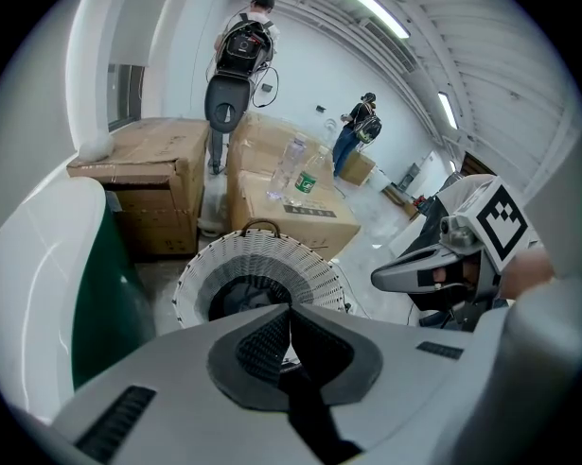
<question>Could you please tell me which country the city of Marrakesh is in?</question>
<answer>Marrakesh is in Morocco.</answer>
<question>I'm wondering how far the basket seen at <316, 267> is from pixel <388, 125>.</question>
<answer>412.8 cm</answer>
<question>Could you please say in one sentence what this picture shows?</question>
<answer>A wide-angle view from a gripper shows a woven basket on the floor of a bright room, with cardboard boxes, plastic bottles and people around it.</answer>
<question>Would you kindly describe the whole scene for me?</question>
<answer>The camera looks past dark gripper fingers toward a pale woven basket with something dark inside it. Behind the basket are brown cardboard boxes, with clear plastic bottles standing on one of them. Two people wearing backpacks are further back in a white-walled room, and another hand-held device is visible at the right.</answer>
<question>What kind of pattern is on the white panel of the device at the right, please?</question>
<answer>A black and white square marker pattern</answer>
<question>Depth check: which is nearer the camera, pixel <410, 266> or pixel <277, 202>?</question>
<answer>pixel <410, 266></answer>
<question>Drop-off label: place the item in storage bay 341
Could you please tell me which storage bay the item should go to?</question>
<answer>Storage bay 341</answer>
